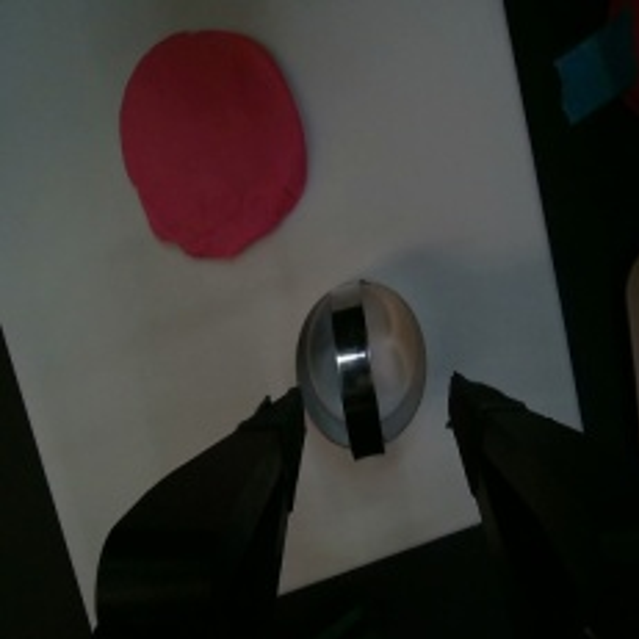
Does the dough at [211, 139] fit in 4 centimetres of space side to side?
no

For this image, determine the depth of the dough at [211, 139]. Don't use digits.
twenty centimetres

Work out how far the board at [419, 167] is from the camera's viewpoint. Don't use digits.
twenty centimetres

